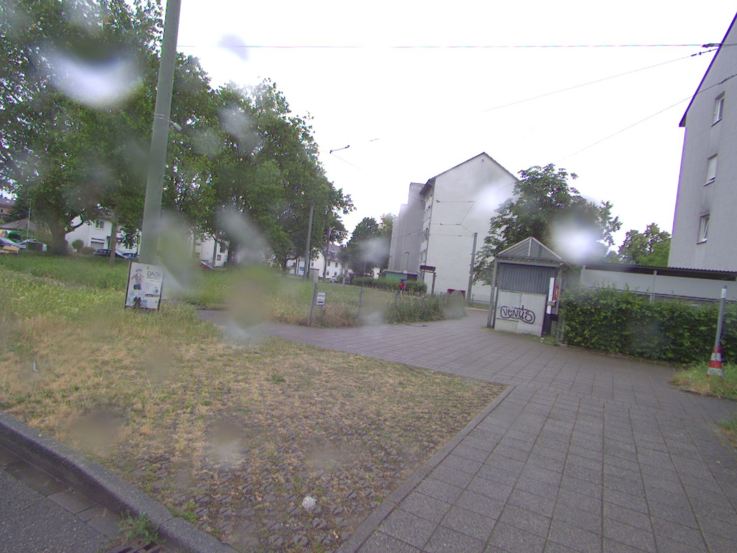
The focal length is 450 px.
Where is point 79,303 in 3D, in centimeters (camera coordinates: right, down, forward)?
(-584, 53, 886)

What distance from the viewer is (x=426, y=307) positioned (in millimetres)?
18506

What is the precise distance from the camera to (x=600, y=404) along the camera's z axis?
259 inches

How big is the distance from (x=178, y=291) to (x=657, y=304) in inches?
555

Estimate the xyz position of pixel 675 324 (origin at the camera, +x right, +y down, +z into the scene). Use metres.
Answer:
(7.59, 1.16, 11.66)

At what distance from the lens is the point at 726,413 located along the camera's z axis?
22.5 feet

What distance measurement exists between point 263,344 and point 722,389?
806 centimetres

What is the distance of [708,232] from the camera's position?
2141 cm

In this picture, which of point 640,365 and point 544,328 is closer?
point 640,365

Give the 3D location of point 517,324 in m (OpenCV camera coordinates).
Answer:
(5.12, 1.60, 15.93)

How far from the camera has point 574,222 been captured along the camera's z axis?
3701 centimetres

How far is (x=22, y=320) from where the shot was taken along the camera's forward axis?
669cm

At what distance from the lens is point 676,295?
41.6 feet

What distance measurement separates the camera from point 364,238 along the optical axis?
75921mm

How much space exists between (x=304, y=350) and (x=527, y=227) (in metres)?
41.2

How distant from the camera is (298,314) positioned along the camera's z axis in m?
12.1

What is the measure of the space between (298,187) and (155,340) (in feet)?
122

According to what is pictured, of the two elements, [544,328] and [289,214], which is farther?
[289,214]

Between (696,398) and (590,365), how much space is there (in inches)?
95.9

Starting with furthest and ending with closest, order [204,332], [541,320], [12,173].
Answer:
[12,173]
[541,320]
[204,332]

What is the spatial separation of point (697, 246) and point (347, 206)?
32378 mm

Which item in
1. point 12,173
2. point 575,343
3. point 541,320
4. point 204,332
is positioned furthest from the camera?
point 12,173

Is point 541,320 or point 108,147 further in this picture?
point 108,147
